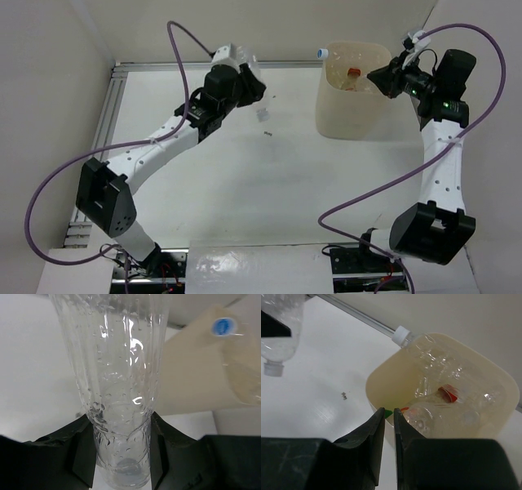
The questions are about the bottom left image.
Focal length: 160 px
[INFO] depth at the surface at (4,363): 315 mm
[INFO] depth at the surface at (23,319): 351 mm
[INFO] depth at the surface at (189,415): 591 mm
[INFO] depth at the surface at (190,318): 678 mm
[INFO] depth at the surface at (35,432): 318 mm
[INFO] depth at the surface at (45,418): 333 mm
